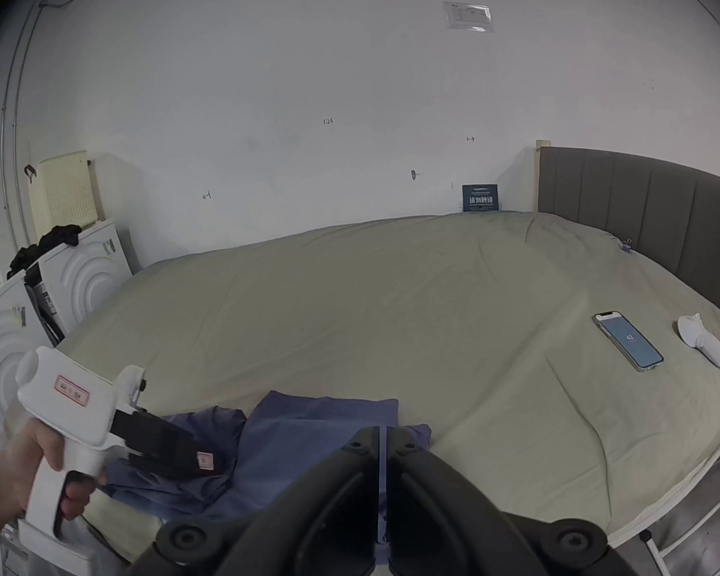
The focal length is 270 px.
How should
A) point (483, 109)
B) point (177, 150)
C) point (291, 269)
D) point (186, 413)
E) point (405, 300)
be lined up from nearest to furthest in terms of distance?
point (186, 413) → point (405, 300) → point (291, 269) → point (483, 109) → point (177, 150)

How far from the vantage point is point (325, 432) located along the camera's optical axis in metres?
0.258

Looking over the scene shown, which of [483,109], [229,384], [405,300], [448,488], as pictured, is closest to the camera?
[448,488]

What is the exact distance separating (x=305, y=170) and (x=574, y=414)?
4.011ft

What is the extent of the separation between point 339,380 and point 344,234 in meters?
0.725

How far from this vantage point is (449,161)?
1.094 metres

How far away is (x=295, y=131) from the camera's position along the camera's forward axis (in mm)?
1055

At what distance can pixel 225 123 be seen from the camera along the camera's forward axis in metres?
1.027

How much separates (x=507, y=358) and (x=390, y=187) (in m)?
0.994

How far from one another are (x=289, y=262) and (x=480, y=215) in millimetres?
773

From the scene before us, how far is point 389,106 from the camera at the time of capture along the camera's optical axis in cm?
100.2

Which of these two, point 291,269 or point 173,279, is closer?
point 291,269

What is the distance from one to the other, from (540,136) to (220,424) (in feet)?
5.032

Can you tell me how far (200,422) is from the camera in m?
0.269

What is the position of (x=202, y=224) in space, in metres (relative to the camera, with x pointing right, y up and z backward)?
(-0.802, 0.334, -1.236)

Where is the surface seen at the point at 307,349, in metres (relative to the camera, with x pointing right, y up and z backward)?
(-0.082, -0.094, -0.411)

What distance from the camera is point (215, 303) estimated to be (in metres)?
0.622

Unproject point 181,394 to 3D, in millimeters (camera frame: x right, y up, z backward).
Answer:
(-284, -158, -351)

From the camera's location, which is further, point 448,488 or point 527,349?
point 527,349

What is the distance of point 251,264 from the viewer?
849 mm

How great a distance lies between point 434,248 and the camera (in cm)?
72.7

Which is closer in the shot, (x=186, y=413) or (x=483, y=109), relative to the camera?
(x=186, y=413)

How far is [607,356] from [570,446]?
0.181 meters
